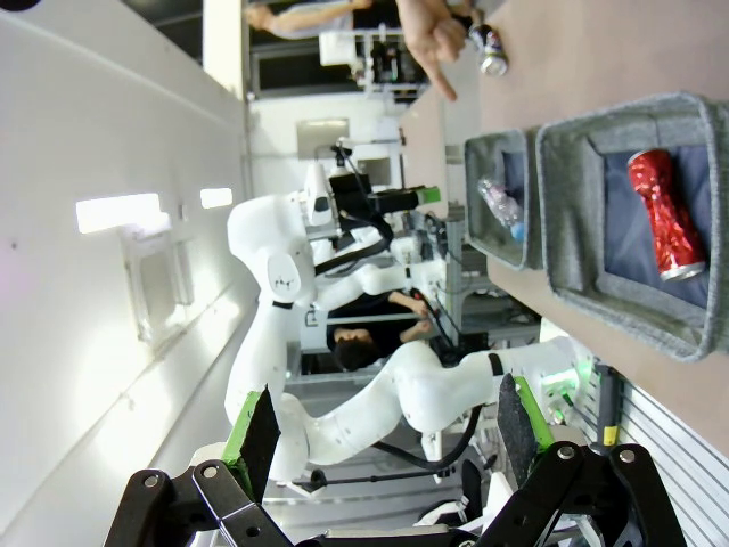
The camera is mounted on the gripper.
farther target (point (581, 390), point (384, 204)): Point (581, 390)
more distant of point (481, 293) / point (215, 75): Point (215, 75)
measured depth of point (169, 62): 3.1m
